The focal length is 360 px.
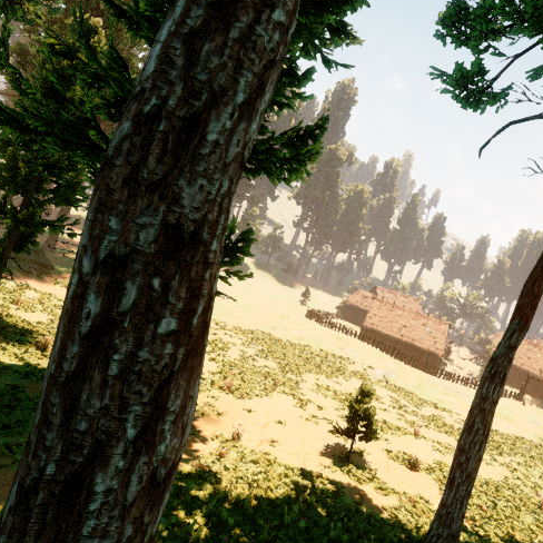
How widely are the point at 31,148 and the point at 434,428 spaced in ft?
97.1

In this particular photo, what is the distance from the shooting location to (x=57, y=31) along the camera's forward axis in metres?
28.4

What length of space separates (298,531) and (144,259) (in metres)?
11.5

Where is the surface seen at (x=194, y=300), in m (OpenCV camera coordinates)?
(-0.55, 0.20, 2.71)

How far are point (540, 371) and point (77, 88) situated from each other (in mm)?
68527

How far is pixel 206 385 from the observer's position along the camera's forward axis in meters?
22.0

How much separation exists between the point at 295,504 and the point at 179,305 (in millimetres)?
12225

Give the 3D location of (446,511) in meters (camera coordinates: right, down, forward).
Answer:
(5.47, 7.37, 11.22)

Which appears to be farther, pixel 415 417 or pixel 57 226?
pixel 415 417

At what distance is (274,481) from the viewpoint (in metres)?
13.5

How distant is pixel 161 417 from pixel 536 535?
1823cm

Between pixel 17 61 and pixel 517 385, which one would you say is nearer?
pixel 17 61

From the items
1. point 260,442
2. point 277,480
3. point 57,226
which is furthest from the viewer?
point 57,226

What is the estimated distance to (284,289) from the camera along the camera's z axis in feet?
259

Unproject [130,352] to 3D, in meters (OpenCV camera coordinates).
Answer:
(-0.91, 0.51, 2.49)

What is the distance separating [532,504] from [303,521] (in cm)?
1344

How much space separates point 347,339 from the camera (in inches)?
1687

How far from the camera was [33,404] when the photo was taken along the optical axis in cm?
1412

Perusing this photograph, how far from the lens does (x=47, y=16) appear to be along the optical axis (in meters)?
28.5

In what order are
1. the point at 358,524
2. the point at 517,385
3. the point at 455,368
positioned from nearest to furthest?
the point at 358,524, the point at 517,385, the point at 455,368

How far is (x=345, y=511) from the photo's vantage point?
12207 mm

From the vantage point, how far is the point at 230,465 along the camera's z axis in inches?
563
